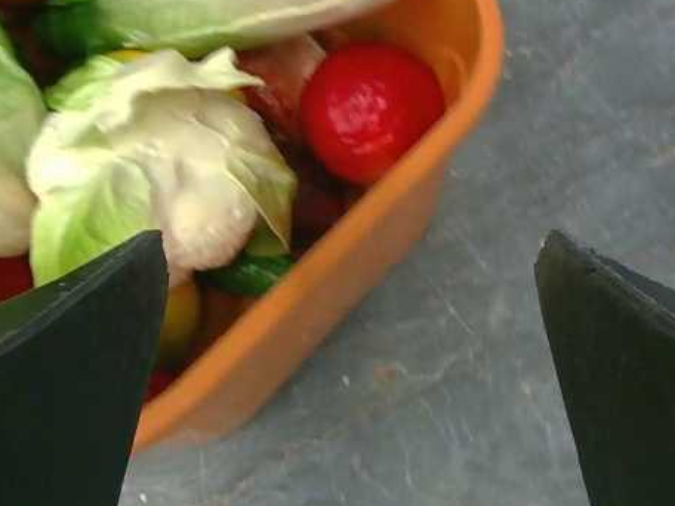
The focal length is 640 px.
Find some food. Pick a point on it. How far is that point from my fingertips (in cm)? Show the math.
Where the fingertips would meet: pixel (351, 243), depth ~ 15.0 cm
Food: pixel (372, 101), depth ~ 31.6 cm
Forward = object depth - fingertip depth = 31.6 - 15.0 = 16.6 cm
Right of the fingertips ~ 0.9 cm
Down from the fingertips ~ -5.1 cm
Distance = sqrt(forward**2 + right**2 + down**2) = sqrt(16.6**2 + 0.9**2 + (-5.1)**2) = 17.4 cm
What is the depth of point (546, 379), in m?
0.354
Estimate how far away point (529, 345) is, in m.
0.363
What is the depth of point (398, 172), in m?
0.224
